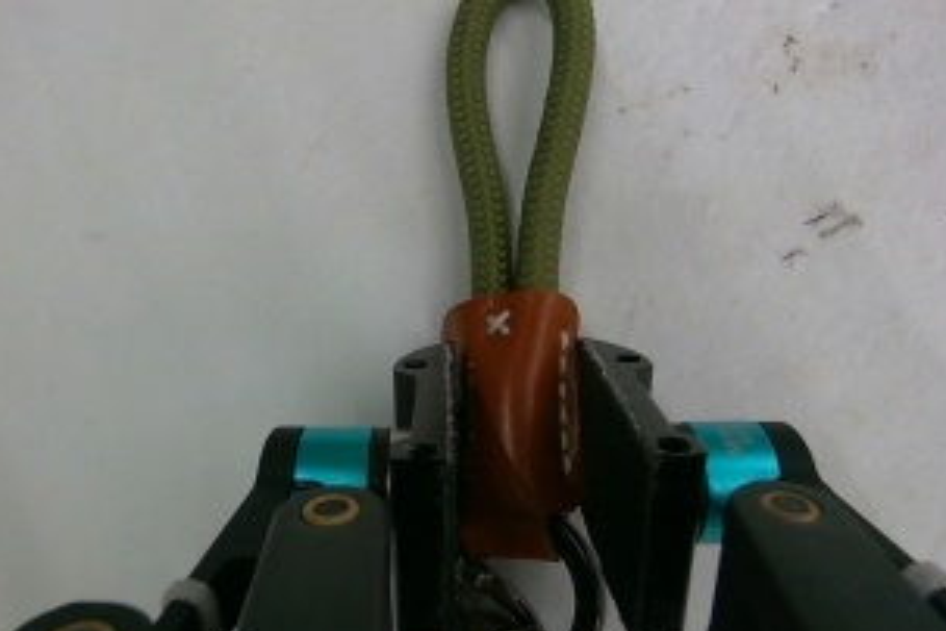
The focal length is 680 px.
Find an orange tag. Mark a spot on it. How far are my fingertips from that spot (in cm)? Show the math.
Where the fingertips would meet: at (499, 426), depth ≈ 11.2 cm
Orange tag: at (513, 332), depth ≈ 9.3 cm
Ahead = object depth - fingertip depth = 9.3 - 11.2 = -1.9 cm
Right of the fingertips ≈ 0.0 cm
Down from the fingertips ≈ -1.4 cm
Total distance = √(ahead² + right² + down²) = √((-1.9)² + 0.0² + (-1.4)²) = 2.4 cm
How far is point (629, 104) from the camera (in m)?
0.123
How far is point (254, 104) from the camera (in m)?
0.127
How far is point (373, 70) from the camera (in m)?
0.127
